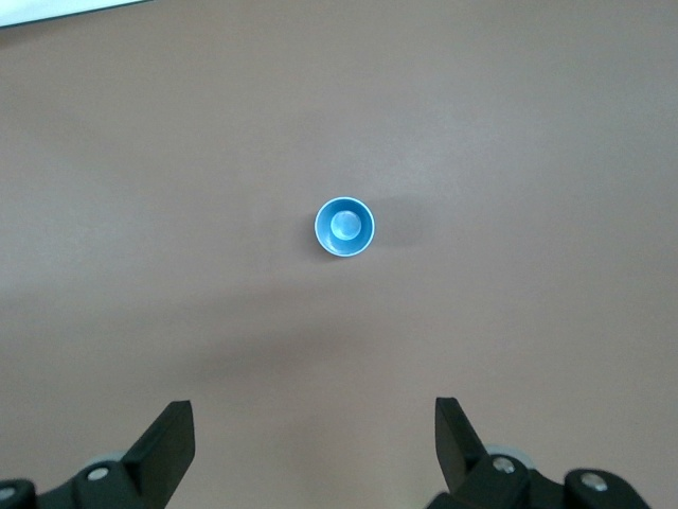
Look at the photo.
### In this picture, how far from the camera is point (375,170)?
Close to 62.7 cm.

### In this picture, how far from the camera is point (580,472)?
Close to 10.6 cm.

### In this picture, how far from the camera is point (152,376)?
Close to 64.9 cm.

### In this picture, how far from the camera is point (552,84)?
Close to 61.2 cm.

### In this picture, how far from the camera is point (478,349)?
Close to 63.6 cm.

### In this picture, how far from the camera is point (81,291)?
Close to 64.9 cm.

